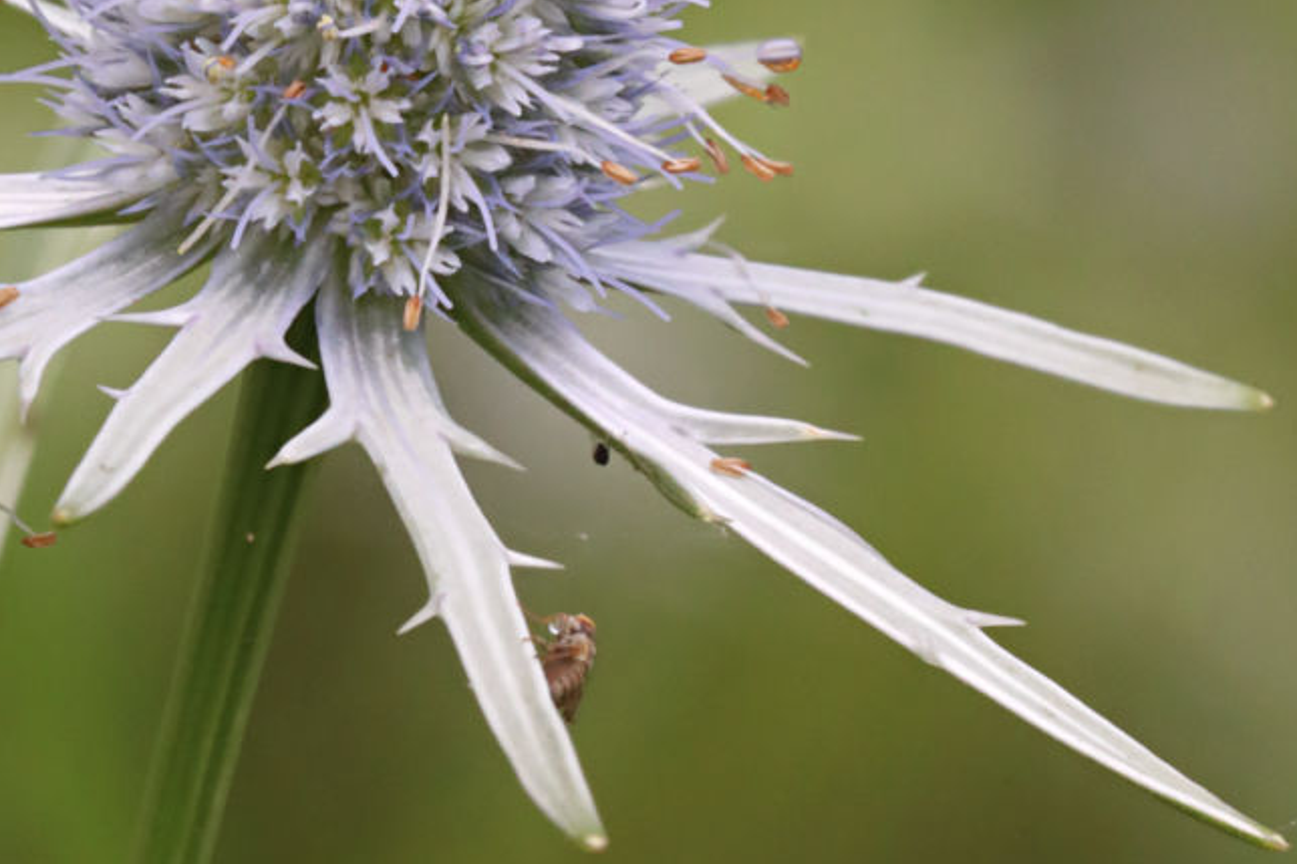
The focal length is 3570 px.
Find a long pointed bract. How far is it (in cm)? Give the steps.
Pixel: (820, 548)
Endpoints: (468, 305), (1279, 852)
Span in the image = √((1279 − 468)² + (852 − 305)²) = 978 px
Actual span ≈ 2.0 cm
Distance = focal length × actual span ÷ span in the image = 3570 × 2.0 ÷ 978 = 7.3 cm
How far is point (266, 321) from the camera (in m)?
0.076
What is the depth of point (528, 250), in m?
0.080
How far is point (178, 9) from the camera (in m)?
0.081
